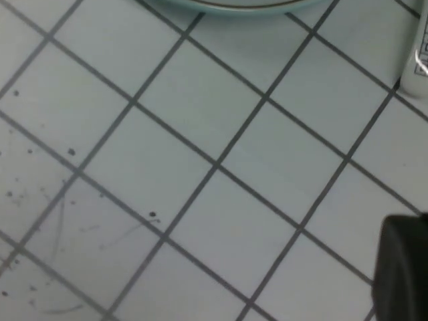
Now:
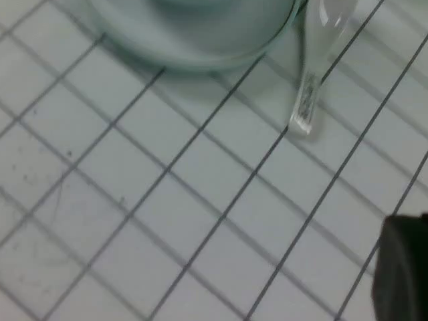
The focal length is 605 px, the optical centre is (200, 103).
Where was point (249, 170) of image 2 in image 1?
[339, 154]
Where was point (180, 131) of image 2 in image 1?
[234, 103]
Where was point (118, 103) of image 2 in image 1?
[140, 68]
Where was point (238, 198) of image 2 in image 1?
[322, 199]
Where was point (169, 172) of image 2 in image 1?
[220, 168]
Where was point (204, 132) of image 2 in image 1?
[270, 102]
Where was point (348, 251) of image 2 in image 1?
out of view
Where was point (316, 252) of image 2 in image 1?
out of view
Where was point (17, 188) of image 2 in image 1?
[0, 213]
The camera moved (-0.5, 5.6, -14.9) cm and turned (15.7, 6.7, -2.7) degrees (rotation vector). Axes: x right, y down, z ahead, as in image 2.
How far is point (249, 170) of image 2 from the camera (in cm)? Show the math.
In image 1: (339, 154)
Lens distortion: small
Without the rotation = (339, 154) rotated by (-15.7, -6.7, 2.7) degrees = (266, 332)
Shift in y = 332 - 170 = 162 px
Pixels from centre = 332 - 103 = 229 px
Depth = (focal length * move down - pixels from centre * move ahead) / shift = (605 * 5.6 - 229 * (-14.9)) / 162 = (3388 - (-3412.1)) / 162 = 6800.1 / 162 = 42.0 cm
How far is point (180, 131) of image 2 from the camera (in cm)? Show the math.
In image 1: (234, 103)
Lens distortion: small
Without the rotation = (234, 103) rotated by (-15.7, -6.7, 2.7) degrees = (159, 273)
Shift in y = 273 - 131 = 142 px
Pixels from centre = 273 - 103 = 170 px
Depth = (focal length * move down - pixels from centre * move ahead) / shift = (605 * 5.6 - 170 * (-14.9)) / 142 = (3388 - (-2533)) / 142 = 5921 / 142 = 41.7 cm
